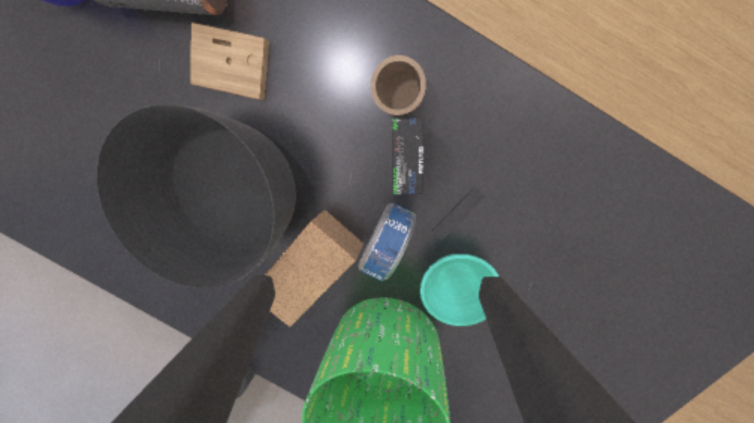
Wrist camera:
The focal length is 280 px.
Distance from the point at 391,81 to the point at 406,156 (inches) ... 5.0 inches
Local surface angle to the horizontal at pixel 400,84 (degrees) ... 0°
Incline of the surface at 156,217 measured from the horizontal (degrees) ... 80°
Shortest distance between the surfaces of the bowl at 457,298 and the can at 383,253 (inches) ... 1.7 inches
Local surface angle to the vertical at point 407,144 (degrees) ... 90°
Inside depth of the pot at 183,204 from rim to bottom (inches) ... 3.2 inches
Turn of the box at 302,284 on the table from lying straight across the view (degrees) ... 48°
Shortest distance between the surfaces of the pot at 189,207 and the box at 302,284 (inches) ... 0.5 inches
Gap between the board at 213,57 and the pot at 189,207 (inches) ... 1.2 inches
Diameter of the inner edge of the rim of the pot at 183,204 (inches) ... 7.6 inches
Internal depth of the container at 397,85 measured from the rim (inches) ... 1.8 inches
